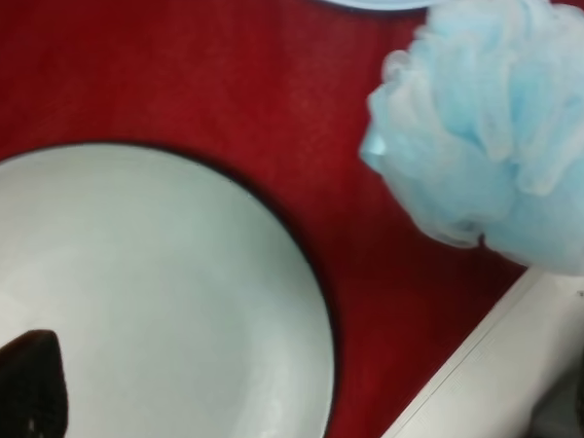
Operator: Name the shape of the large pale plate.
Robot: Round
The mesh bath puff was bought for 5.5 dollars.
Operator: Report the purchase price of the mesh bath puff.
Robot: The mesh bath puff cost 5.5 dollars.
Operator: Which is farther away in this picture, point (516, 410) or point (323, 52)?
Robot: point (516, 410)
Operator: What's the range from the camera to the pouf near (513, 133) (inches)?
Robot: 10.6
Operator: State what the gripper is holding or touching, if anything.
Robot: Nothing visible
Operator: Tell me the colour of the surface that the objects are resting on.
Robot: The surface is deep red.
